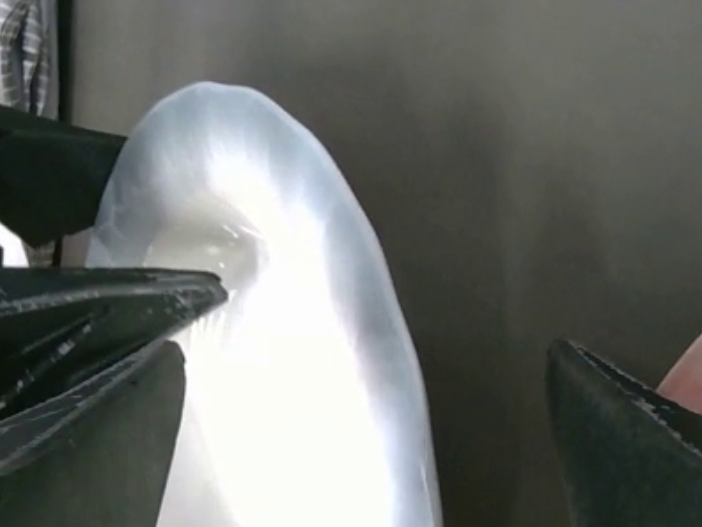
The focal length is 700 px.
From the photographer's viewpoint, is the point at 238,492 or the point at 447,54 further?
the point at 238,492

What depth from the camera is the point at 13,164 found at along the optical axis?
0.26 metres

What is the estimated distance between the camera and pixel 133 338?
9.13 inches

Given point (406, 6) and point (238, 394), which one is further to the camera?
point (238, 394)

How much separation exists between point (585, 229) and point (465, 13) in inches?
2.58

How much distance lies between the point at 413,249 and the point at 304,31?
0.291ft

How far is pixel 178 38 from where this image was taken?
0.31 meters

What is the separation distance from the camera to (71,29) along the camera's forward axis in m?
0.42

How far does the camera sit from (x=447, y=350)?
186mm

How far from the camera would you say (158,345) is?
0.459ft

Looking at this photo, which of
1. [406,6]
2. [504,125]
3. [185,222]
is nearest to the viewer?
[504,125]

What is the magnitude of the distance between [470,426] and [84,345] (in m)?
0.12

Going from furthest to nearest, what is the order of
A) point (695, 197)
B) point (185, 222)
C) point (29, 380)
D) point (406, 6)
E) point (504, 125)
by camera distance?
point (185, 222)
point (29, 380)
point (406, 6)
point (504, 125)
point (695, 197)

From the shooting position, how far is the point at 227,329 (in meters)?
0.25

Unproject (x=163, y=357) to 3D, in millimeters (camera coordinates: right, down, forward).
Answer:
(-36, 18, 138)

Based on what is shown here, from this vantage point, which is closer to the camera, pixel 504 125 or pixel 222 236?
pixel 504 125

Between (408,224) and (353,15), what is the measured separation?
68 millimetres

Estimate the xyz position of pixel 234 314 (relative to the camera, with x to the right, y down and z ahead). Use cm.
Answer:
(-4.1, 1.8, 24.8)

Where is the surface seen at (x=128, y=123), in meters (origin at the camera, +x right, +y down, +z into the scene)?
(-0.112, -0.071, 0.354)

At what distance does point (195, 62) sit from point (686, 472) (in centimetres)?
26.0

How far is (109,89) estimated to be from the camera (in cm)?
37.4

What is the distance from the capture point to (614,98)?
144 mm

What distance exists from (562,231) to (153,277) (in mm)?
129
